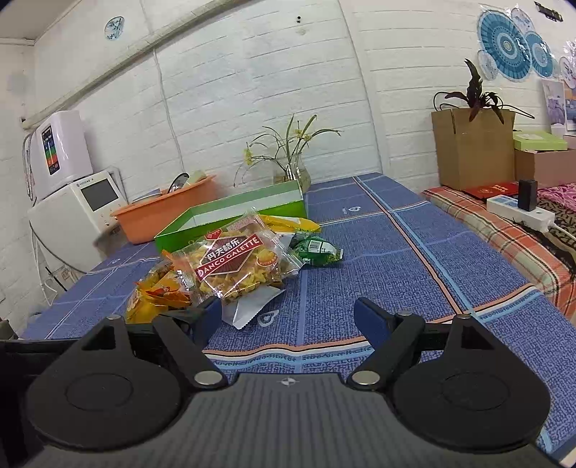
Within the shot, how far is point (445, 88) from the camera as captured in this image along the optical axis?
0.676 metres

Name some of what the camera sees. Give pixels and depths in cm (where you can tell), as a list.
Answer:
- green box [230, 215]
- orange basin [166, 212]: 63.4 cm
- Danco Galette bag [234, 266]: 26.7 cm
- green packet [317, 250]: 33.4 cm

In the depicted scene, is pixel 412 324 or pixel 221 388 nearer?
pixel 221 388

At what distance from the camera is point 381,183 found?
664 millimetres

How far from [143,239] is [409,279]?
68.8 cm

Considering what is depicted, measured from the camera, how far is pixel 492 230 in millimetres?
448

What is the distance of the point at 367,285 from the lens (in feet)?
0.910

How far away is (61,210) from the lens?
0.675m

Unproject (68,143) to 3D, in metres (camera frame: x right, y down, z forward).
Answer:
(-0.762, -0.315, 0.650)

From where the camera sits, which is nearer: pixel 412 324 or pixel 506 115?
pixel 412 324

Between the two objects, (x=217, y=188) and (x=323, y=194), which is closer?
(x=323, y=194)

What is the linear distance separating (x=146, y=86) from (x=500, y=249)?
43.85 inches

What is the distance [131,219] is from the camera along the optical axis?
64.6 centimetres

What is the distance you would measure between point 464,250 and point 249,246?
10.09 inches

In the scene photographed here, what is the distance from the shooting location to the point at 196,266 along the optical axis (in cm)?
27.3

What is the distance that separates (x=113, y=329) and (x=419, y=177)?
90.4 centimetres

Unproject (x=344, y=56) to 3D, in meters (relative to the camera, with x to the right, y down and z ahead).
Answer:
(0.166, -0.547, 0.680)

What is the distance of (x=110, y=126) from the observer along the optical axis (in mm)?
790
